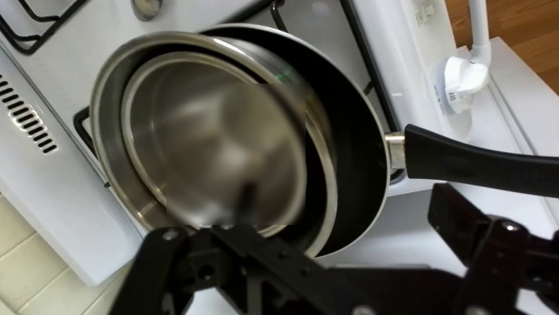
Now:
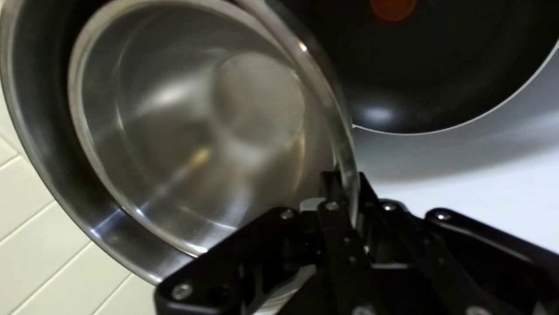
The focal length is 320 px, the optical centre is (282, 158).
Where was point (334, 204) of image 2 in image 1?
on the gripper
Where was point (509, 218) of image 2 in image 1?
out of view
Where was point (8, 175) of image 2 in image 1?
out of view
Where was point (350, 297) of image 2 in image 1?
on the gripper
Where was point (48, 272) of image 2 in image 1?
out of view
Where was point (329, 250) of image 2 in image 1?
on the gripper
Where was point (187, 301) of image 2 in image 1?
on the gripper
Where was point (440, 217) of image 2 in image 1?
on the gripper
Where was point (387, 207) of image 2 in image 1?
on the gripper
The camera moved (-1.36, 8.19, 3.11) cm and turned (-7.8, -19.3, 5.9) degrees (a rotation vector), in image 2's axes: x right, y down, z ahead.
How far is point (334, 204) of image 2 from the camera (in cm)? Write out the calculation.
Same point in image 1: it moves with the camera, so can't triangulate
Depth by eye ≈ 12.8 cm
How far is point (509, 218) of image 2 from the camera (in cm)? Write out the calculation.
Same point in image 1: out of view, so can't triangulate
Depth by eye ≈ 40.0 cm
